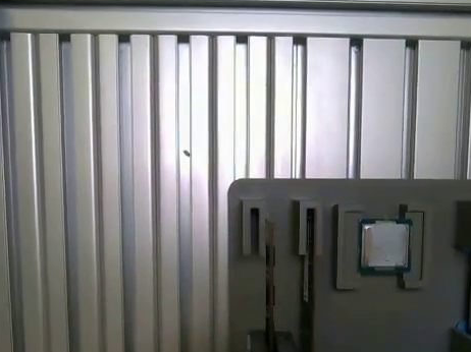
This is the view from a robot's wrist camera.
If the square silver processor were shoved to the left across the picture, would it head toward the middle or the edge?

the middle

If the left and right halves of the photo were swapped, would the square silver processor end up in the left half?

yes

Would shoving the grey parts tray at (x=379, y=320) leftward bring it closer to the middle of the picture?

yes

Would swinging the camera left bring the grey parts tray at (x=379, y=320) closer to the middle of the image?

no

